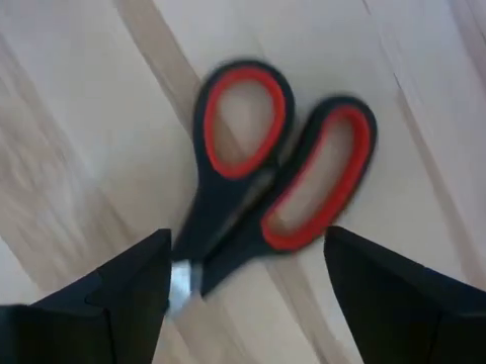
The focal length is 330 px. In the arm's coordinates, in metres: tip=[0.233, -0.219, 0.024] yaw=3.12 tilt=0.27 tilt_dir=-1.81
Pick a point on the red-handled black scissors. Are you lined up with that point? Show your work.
Red-handled black scissors: at (270, 173)
Going straight down, the gripper lands at: (236, 222)
Gap right in the image ~ 0.015 m
Gap up in the image ~ 0.021 m
Image right, in the arm's axes = (cos(yaw), sin(yaw)) = (cos(3.12), sin(3.12)) = (-1.000, 0.022)
Image up, in the arm's axes = (-sin(yaw), cos(yaw)) = (-0.022, -1.000)
Move = gap right * image right + gap up * image up = 0.015 * (-1.000, 0.022) + 0.021 * (-0.022, -1.000) = (-0.015, -0.021) m
Target = tip + move = (0.233, -0.219) + (-0.015, -0.021) = (0.218, -0.240) m
Length of the move = sqrt((-0.015)**2 + (-0.021)**2) = 0.026 m
Lined up (within 0.02 m)? 0.026 >= 0.02, so no
